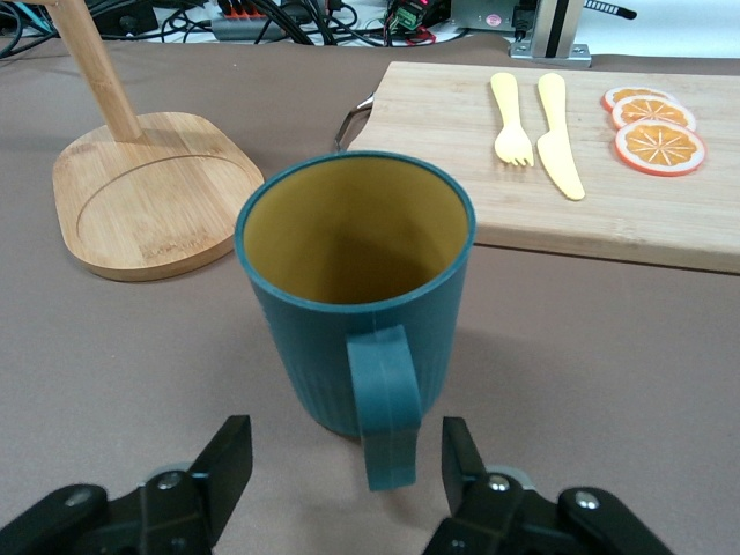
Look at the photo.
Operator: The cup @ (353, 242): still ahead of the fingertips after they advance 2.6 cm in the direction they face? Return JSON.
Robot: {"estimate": true}
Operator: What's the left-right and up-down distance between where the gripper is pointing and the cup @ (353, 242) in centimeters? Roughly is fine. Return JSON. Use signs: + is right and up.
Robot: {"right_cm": 0, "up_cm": 8}
